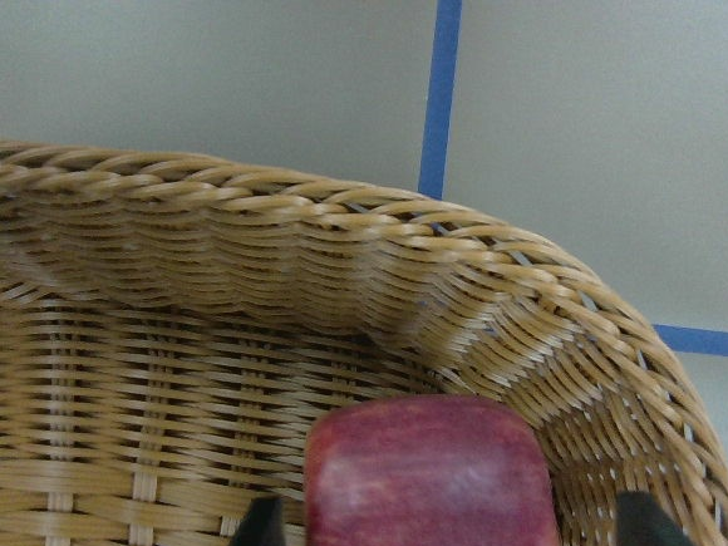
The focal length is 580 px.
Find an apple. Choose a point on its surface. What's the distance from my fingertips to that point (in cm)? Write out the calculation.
Where the fingertips would meet: pixel (447, 511), depth ≈ 16.0 cm
Apple: pixel (428, 490), depth ≈ 16.4 cm
Ahead = object depth − fingertip depth = 16.4 − 16.0 = 0.4 cm
Right of the fingertips ≈ -0.5 cm
Down from the fingertips ≈ -0.5 cm
Total distance = √(ahead² + right² + down²) = √(0.4² + (-0.5)² + (-0.5)²) = 0.8 cm
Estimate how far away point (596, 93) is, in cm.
24.3
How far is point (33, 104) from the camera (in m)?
0.228
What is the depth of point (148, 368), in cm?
21.5
